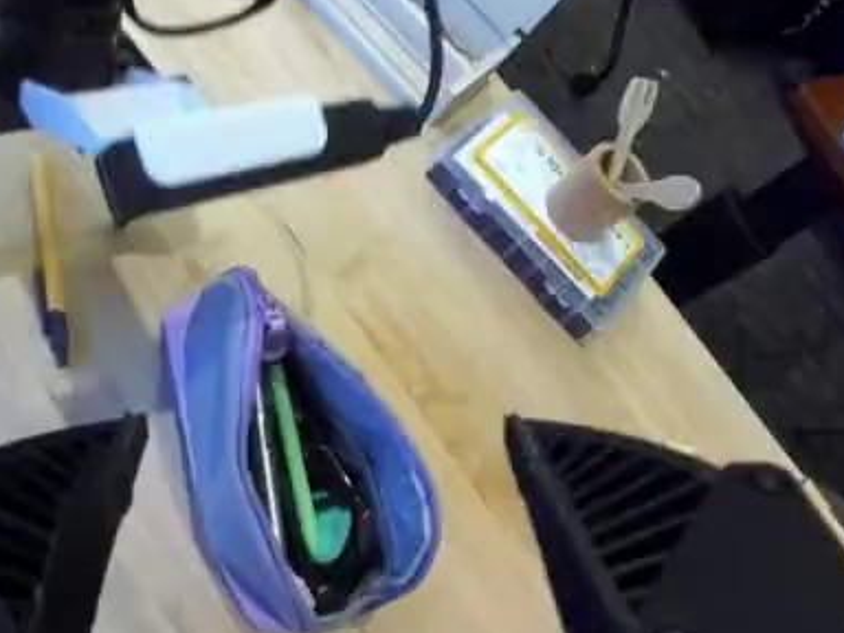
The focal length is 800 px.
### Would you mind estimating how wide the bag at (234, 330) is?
~12.0 cm

